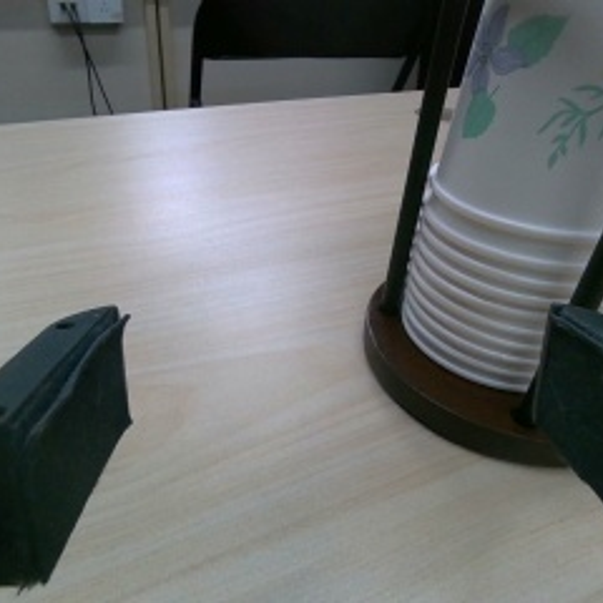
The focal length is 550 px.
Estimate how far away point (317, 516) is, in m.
0.149
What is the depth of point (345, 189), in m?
0.338
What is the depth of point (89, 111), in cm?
142.0
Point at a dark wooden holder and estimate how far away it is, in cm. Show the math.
Position in the image: (466, 408)
Edge pixels: (364, 327), (546, 466)
Apparent size = √((546 − 364)² + (466 − 327)²) = 229 px
True size ≈ 7.2 cm
Distance = focal length × true size ÷ apparent size = 550 × 7.2 ÷ 229 = 17.3 cm
